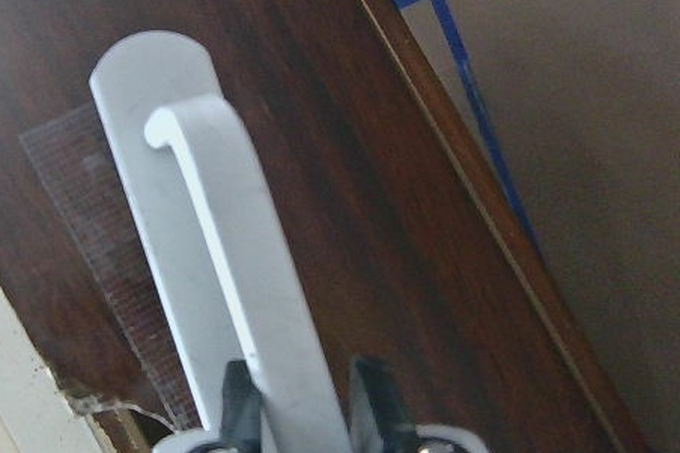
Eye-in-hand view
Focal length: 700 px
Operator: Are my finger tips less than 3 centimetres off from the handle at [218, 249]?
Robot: No
